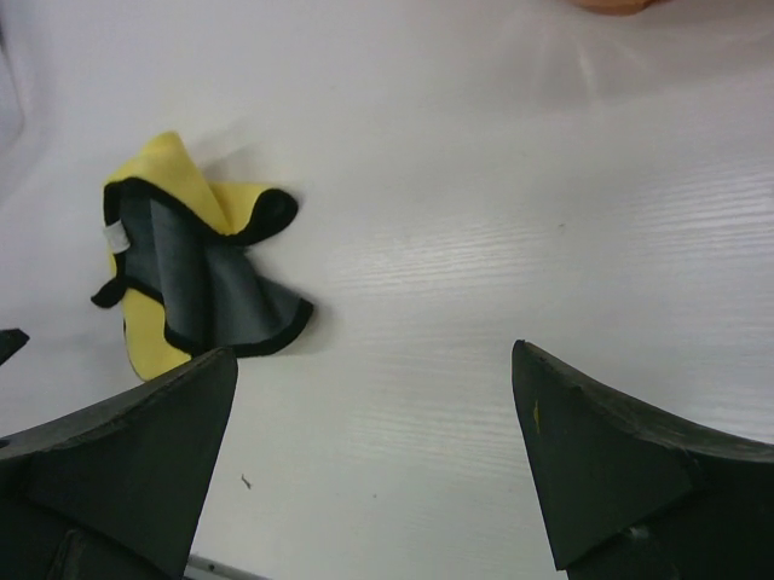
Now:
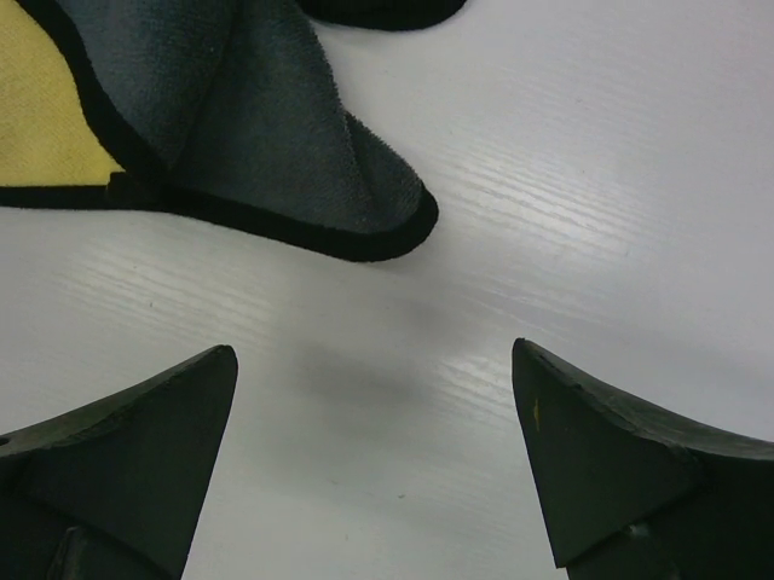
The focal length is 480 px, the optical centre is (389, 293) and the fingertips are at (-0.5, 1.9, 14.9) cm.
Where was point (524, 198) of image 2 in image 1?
[364, 283]
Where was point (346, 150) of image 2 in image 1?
[259, 299]
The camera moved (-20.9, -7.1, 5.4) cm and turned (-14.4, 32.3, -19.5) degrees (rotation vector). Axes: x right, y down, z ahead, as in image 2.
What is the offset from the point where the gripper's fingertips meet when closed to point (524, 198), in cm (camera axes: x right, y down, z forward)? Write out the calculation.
Same point in image 1: (364, 283)
Lens distortion: small
With the camera's turn undone = (364, 283) rotated by (14.4, -32.3, 19.5) degrees = (77, 76)
Parallax in x = 77 − 524 = -447 px
Pixels from centre = 77 − 389 = -312 px
Depth = (focal length × move right − pixels from centre × move ahead) / parallax = (480 × (-20.9) − (-312) × 5.4) / (-447) = (-10032 − (-1684.8)) / (-447) = -8347.2 / (-447) = 18.7 cm
Right of the camera = (x − centre x) × depth / focal length = (524 − 389) × 18.7 / 480 = 5.3 cm
Down from the camera = (y − centre y) × depth / focal length = (198 − 293) × 18.7 / 480 = -3.7 cm
From the fingertips = (right, down, depth) − fingertips = (5.3, -3.7, 18.7) − (-0.5, 1.9, 14.9) = (5.8, -5.6, 3.8) cm
Between the fingers? no
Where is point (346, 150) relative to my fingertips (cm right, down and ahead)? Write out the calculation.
Same point in image 1: (259, 299)
Lens distortion: small
With the camera's turn undone = (259, 299) rotated by (14.4, -32.3, 19.5) degrees = (-112, 21)
Parallax in x = -112 − 346 = -458 px
Pixels from centre = -112 − 389 = -501 px
Depth = (focal length × move right − pixels from centre × move ahead) / parallax = (480 × (-20.9) − (-501) × 5.4) / (-458) = (-10032 − (-2705.4)) / (-458) = -7326.6 / (-458) = 16.0 cm
Right of the camera = (x − centre x) × depth / focal length = (346 − 389) × 16.0 / 480 = -1.4 cm
Down from the camera = (y − centre y) × depth / focal length = (150 − 293) × 16.0 / 480 = -4.8 cm
From the fingertips = (right, down, depth) − fingertips = (-1.4, -4.8, 16.0) − (-0.5, 1.9, 14.9) = (-0.9, -6.7, 1.1) cm
Between the fingers? no
